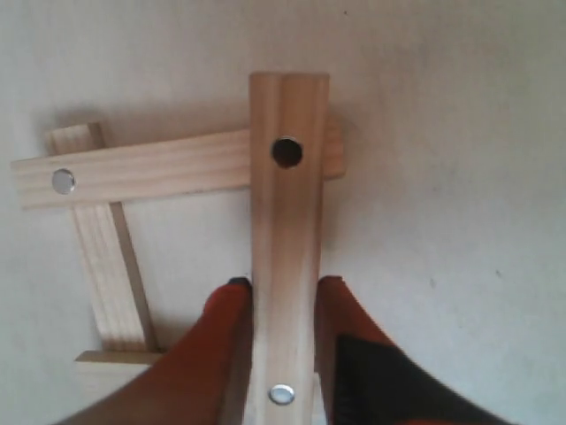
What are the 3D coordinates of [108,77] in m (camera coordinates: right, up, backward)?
(-0.058, 0.038, -0.146)

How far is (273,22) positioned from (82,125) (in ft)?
0.234

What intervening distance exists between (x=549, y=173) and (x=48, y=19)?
0.162 metres

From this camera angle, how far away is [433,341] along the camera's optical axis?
137 millimetres

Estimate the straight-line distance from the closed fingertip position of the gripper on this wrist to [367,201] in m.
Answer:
0.041

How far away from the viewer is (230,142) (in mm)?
129

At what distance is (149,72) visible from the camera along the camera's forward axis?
14.2cm

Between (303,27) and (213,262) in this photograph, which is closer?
(303,27)

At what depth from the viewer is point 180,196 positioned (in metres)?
0.147

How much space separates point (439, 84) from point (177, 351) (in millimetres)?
95

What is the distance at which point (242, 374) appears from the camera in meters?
0.096

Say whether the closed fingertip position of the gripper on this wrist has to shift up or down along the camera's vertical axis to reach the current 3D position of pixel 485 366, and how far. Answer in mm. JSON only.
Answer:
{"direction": "down", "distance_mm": 21}

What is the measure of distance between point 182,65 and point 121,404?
0.342ft

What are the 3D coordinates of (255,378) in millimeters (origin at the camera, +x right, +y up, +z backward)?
(-7, -49, -115)

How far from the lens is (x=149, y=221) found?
0.153 m

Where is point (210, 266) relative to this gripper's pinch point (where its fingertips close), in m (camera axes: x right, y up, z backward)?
(-0.026, 0.007, -0.031)

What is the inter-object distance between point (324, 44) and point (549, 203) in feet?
0.251

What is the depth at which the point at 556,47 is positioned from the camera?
4.43 inches

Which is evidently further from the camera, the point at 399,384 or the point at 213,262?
the point at 213,262

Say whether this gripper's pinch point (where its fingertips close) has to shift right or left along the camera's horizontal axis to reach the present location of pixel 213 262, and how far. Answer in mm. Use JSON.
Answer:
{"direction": "left", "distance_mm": 25}

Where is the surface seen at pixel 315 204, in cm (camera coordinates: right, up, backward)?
(0.8, -0.3, -10.2)

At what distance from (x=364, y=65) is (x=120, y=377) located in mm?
136

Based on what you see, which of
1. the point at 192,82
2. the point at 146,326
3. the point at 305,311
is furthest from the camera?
the point at 146,326

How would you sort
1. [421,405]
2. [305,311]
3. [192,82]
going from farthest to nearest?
[192,82]
[305,311]
[421,405]

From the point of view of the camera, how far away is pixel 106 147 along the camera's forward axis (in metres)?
0.150

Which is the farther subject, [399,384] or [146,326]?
[146,326]

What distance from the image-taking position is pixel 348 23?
0.406 ft
